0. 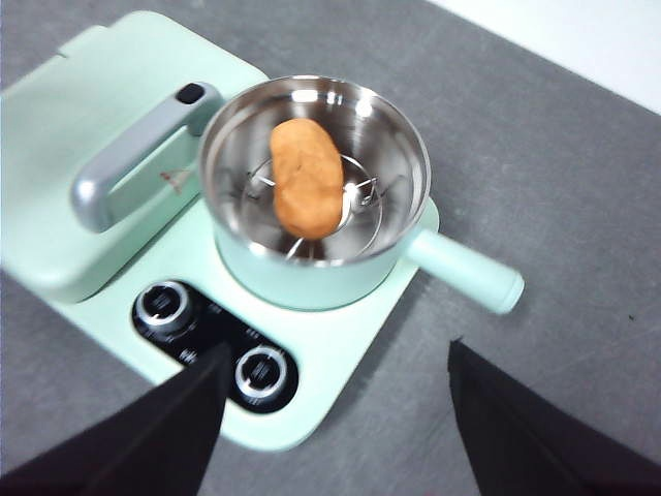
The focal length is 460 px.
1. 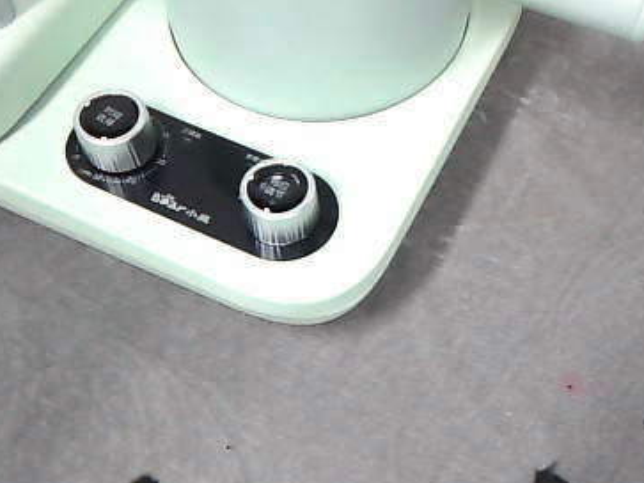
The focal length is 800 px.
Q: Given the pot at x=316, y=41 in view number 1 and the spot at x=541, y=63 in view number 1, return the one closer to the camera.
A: the pot at x=316, y=41 in view number 1
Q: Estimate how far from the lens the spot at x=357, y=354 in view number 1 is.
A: approximately 38.2 centimeters
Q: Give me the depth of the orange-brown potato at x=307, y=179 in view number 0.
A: approximately 30.7 centimeters
